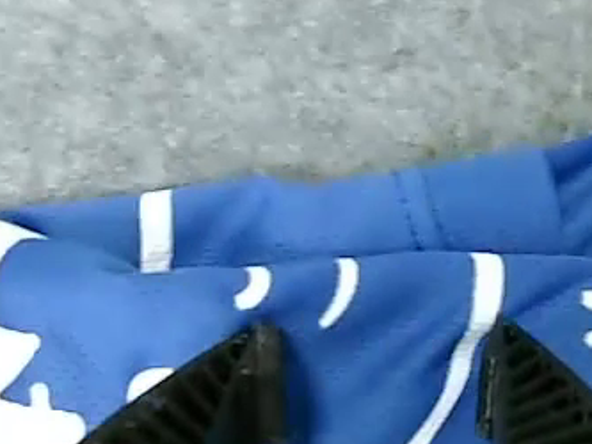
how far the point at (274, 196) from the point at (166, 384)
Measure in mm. Estimated: 39 mm.
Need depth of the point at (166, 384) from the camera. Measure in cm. Its depth is about 11.0 cm.
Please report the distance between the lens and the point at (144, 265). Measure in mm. I'd say 133 mm.
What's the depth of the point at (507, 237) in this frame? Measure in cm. The point at (507, 237) sits about 13.1 cm away.
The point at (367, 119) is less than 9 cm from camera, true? No
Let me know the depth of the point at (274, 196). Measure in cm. Estimated at 13.5 cm.
